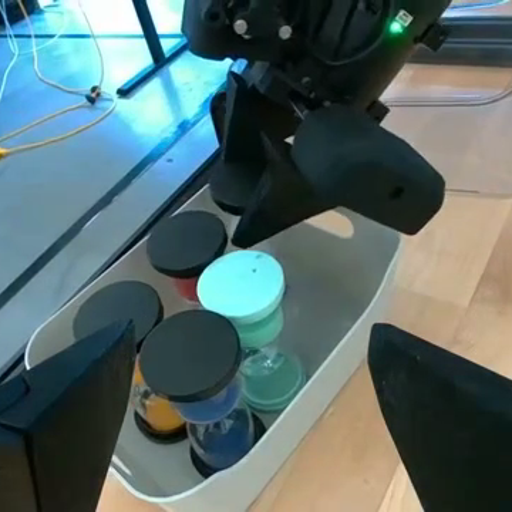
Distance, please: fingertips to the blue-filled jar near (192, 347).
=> 102 mm.
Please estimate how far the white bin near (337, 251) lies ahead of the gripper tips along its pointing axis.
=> 201 mm.
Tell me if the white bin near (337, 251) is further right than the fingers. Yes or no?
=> Yes.
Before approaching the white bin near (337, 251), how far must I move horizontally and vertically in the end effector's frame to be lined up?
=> Right: 78 mm, then down: 46 mm.
